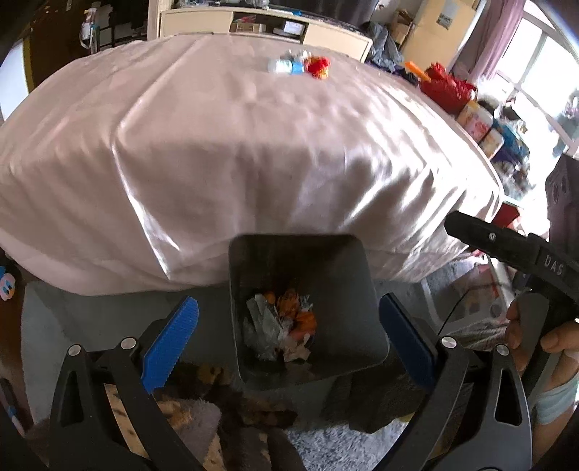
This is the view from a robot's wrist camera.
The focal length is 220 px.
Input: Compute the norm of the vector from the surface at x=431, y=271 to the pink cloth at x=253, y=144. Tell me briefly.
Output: Around 473 millimetres, point to point.
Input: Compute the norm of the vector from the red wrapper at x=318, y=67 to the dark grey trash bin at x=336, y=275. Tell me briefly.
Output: Around 346 millimetres, point to point.
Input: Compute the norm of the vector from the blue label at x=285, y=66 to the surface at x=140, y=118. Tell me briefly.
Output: Around 209 millimetres, point to point.
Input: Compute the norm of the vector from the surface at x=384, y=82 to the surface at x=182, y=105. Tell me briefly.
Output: Around 466 millimetres, point to point.
